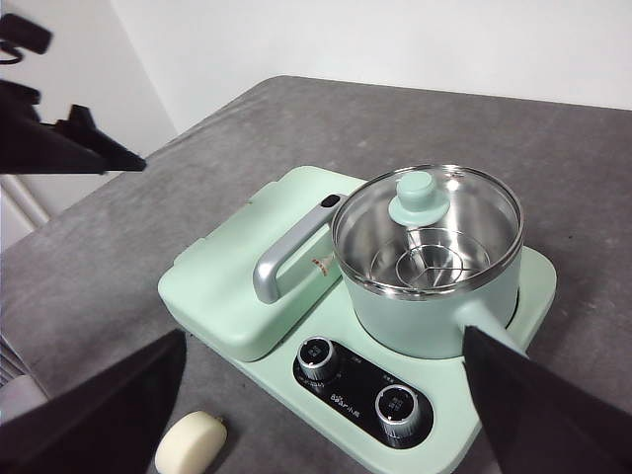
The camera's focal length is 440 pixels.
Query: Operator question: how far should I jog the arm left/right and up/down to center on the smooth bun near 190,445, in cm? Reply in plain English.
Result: Go 11.7 cm left and 24.1 cm down.
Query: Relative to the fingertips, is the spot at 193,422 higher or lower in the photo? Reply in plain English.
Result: The spot at 193,422 is lower in the photo.
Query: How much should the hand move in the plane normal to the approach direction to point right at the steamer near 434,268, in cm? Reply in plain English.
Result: Go 9.5 cm right and 9.3 cm down.
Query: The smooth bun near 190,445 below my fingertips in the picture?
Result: Yes.
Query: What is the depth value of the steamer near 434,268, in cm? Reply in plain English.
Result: 38.3 cm from the camera.
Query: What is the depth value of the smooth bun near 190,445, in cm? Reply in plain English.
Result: About 39.1 cm.
